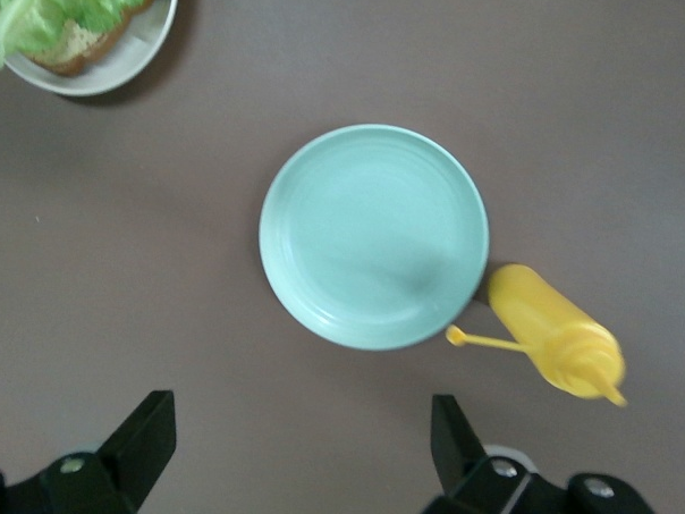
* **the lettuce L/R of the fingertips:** left
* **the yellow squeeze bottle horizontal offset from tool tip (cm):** right by 15.2
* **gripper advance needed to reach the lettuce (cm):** 21.9
